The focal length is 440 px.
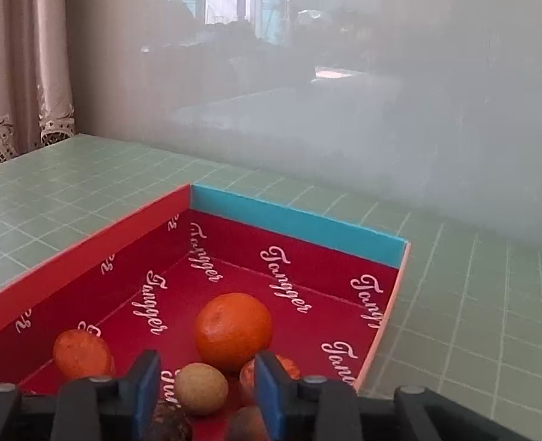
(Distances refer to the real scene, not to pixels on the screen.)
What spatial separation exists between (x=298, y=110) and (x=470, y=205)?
225 mm

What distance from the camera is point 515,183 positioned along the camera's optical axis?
42.2cm

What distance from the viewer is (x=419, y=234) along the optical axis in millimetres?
411

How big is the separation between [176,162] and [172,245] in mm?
239

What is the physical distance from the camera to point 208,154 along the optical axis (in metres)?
0.601

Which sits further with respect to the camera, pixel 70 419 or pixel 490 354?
pixel 490 354

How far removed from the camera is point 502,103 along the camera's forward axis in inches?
15.95

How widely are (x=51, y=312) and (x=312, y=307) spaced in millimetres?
166

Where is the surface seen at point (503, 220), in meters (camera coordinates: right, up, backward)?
(0.255, 0.004, -0.440)

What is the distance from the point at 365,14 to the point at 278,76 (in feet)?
0.431

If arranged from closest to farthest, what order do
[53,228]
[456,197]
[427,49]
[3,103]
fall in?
[53,228] < [427,49] < [456,197] < [3,103]

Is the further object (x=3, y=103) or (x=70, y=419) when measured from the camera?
(x=3, y=103)

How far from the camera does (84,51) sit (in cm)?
64.9

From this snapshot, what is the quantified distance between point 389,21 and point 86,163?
397 mm

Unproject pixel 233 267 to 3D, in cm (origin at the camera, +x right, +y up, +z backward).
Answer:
(-2.7, -3.5, -33.0)

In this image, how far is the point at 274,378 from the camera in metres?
0.104

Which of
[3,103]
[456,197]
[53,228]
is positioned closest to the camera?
[53,228]

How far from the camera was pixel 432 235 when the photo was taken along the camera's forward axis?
1.347 feet

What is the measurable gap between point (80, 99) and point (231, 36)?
0.316 meters

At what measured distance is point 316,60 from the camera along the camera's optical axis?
1.604 ft

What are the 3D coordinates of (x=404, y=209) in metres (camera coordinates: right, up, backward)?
(0.140, 0.012, -0.456)

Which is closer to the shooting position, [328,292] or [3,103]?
[328,292]

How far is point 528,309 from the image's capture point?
0.312 m
